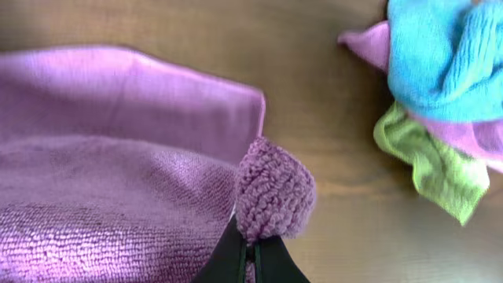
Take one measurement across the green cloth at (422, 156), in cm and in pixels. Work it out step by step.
Physical size ≈ 13.8 cm
Edges: (376, 123), (479, 198)
Apparent size = √((479 − 376)² + (198 − 123)²) = 127 px
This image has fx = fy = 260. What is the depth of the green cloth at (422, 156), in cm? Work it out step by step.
Depth = focal length × physical size / apparent size = 260 × 13.8 / 127 = 28.3 cm
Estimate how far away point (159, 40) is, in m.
0.26
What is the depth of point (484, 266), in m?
0.30
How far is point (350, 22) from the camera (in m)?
0.30
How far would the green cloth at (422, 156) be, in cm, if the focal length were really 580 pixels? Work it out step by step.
Depth = focal length × physical size / apparent size = 580 × 13.8 / 127 = 63.0 cm
